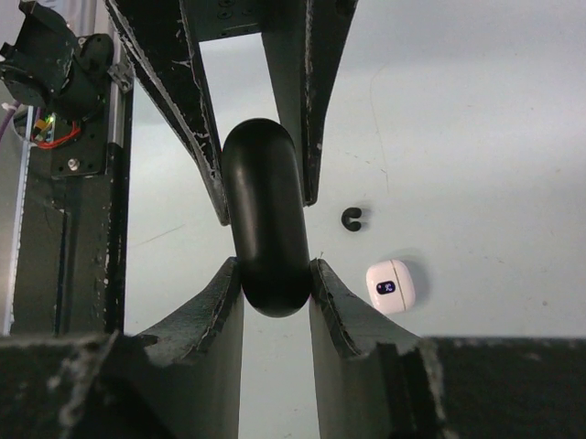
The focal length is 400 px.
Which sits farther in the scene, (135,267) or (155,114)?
(155,114)

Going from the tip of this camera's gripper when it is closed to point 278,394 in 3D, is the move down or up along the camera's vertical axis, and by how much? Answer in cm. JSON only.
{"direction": "down", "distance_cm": 16.7}

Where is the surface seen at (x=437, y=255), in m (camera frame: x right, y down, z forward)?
(0.154, 0.039, 0.427)

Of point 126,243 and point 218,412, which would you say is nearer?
point 218,412

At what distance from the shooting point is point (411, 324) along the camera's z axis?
415 mm

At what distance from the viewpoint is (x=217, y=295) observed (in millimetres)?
103

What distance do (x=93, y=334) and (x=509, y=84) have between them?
560 millimetres

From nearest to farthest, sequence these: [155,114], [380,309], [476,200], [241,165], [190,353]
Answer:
[190,353] < [241,165] < [380,309] < [476,200] < [155,114]

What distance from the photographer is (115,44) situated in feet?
1.71

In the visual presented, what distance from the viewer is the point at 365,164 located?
1.499 ft

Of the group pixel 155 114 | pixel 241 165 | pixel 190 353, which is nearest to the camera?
pixel 190 353

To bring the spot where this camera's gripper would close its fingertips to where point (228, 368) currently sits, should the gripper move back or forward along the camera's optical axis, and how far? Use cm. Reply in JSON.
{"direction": "back", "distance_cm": 6.6}

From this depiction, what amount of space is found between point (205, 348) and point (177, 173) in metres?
0.44

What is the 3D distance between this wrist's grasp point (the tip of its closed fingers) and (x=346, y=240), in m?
0.30

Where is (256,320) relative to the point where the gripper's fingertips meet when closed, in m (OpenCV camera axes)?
(-0.035, 0.093, 0.282)

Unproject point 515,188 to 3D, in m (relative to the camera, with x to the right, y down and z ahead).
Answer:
(0.242, -0.033, 0.435)

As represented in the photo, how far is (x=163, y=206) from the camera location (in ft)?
1.54

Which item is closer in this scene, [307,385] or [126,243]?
[307,385]

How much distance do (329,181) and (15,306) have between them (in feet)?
1.32

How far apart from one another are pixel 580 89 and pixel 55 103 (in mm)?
598

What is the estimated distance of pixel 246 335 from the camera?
0.43 meters

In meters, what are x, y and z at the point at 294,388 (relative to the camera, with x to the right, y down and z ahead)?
(0.001, 0.177, 0.412)

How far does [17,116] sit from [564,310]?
27.34 inches

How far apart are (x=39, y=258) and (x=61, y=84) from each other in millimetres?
207

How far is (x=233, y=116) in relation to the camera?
486 mm

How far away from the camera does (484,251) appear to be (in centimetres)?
42.4

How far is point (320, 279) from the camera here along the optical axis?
0.386 ft
